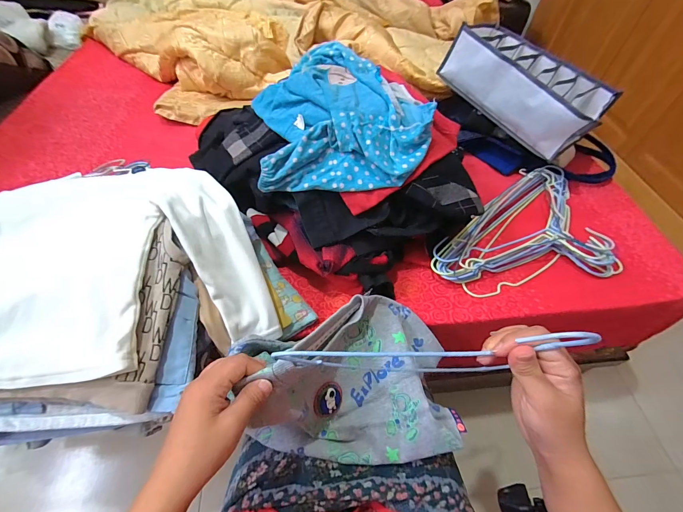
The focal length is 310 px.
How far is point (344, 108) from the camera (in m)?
0.488
